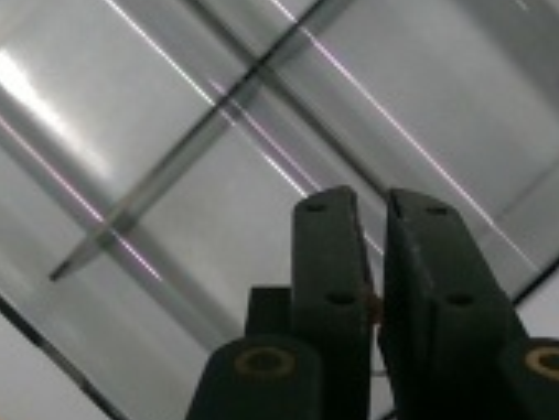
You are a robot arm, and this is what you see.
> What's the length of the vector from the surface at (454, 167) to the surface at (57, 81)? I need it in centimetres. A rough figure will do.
about 9 cm
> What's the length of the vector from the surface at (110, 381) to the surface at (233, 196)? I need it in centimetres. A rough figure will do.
about 5 cm
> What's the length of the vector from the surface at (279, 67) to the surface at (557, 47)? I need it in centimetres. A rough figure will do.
about 6 cm
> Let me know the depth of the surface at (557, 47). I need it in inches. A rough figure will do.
about 6 in
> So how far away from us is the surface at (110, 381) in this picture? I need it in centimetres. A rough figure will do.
about 17 cm
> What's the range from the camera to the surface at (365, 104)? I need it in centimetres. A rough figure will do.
about 16 cm
